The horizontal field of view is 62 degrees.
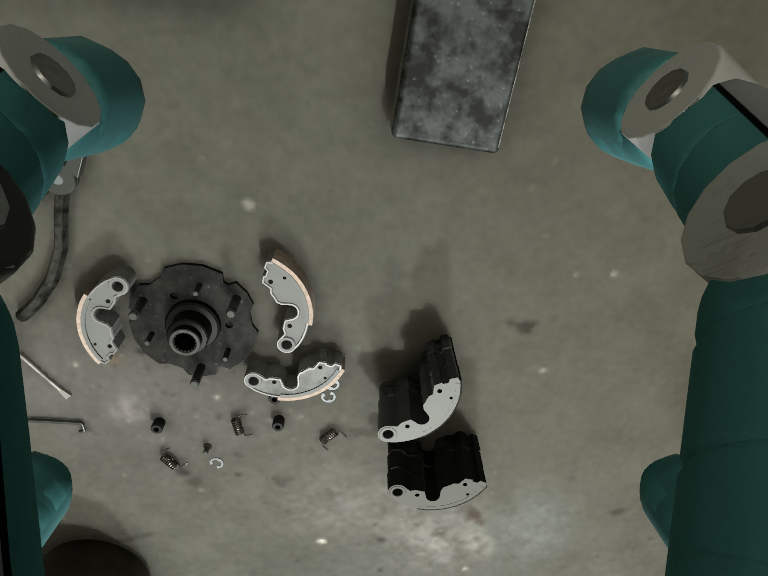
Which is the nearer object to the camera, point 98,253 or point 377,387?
point 98,253

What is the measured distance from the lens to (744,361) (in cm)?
5.1

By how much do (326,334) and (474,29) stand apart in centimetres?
25.1

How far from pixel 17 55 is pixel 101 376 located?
488 millimetres

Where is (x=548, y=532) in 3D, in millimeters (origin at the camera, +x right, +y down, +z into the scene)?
(160, 238, 618)

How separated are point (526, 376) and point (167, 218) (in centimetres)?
31.1

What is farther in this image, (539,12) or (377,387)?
(377,387)

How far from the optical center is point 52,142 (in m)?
0.078

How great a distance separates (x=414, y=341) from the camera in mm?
514

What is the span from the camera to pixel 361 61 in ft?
1.358

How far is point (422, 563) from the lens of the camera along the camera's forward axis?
0.633 metres

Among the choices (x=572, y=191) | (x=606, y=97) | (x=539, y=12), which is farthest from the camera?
(x=572, y=191)

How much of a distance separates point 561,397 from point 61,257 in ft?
1.348

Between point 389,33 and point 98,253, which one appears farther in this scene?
point 98,253

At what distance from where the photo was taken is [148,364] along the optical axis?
1.695ft

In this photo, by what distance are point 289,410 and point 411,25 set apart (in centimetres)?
32.2

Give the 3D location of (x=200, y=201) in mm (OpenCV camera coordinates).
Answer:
(-131, -62, 455)

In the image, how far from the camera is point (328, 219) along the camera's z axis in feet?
1.521

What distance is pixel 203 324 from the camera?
0.476 metres

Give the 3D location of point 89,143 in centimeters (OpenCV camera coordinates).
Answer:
(-4.5, -2.2, 9.6)

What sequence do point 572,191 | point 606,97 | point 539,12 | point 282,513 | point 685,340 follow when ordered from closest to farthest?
point 606,97 → point 539,12 → point 572,191 → point 685,340 → point 282,513

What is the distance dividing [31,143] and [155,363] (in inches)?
18.59

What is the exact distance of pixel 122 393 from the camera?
0.529 meters
